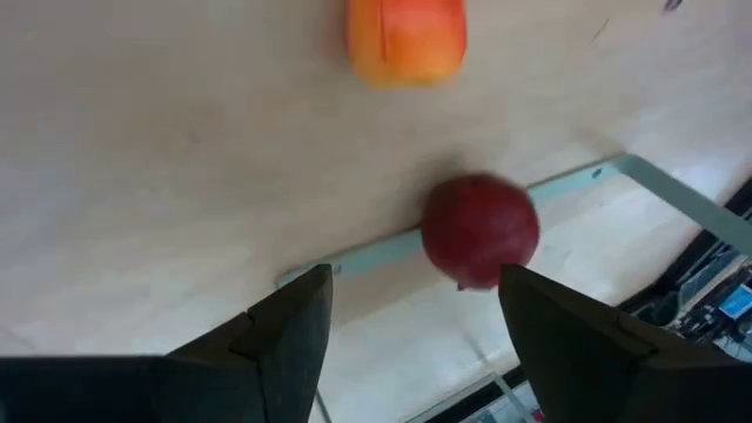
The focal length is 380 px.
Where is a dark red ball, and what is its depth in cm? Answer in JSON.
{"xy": [478, 223], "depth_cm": 13.8}
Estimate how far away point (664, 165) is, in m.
0.303
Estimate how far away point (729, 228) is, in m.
0.196
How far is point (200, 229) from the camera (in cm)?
12.1
